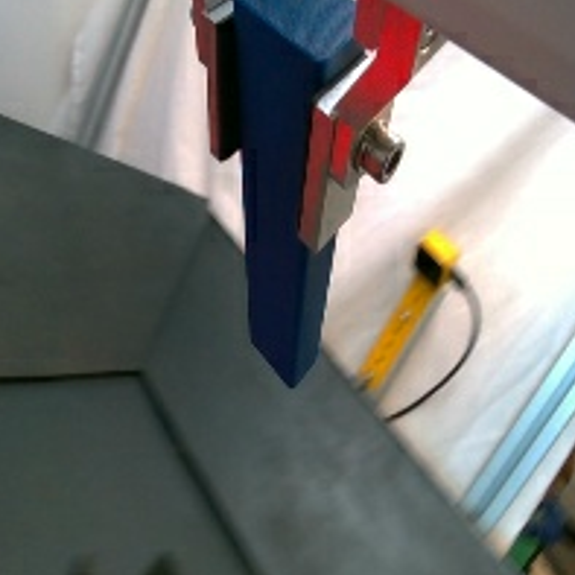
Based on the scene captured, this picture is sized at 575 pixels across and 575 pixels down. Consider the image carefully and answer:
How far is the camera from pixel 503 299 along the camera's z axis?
612 mm

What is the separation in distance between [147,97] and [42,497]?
28.61 inches

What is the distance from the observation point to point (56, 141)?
0.504 m

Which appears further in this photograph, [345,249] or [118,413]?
[345,249]

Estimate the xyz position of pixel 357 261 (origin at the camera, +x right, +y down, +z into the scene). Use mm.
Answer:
(108, -31, 724)

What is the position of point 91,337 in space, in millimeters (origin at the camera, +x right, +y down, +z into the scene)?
(-235, 45, 532)

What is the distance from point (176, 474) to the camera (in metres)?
0.520

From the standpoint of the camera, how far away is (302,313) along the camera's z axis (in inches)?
6.80

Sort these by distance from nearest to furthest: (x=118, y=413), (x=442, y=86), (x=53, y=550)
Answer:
(x=53, y=550) < (x=118, y=413) < (x=442, y=86)

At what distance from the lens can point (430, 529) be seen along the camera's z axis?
1.691 feet

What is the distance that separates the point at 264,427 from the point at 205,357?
0.351 ft

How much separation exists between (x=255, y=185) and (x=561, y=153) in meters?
0.595

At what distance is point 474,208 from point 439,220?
47mm

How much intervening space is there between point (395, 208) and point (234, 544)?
42.2 cm

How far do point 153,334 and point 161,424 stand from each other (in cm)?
10.0

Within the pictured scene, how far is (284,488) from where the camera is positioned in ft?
1.730

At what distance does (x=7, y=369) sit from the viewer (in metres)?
0.444

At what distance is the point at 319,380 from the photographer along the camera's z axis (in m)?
0.593

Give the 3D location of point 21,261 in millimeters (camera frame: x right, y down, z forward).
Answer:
(-282, -21, 461)

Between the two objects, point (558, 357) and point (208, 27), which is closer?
point (208, 27)

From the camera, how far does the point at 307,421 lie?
0.567 metres

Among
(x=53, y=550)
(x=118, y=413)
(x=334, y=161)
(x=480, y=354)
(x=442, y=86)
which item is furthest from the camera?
(x=442, y=86)

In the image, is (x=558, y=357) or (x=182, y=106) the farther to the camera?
(x=182, y=106)
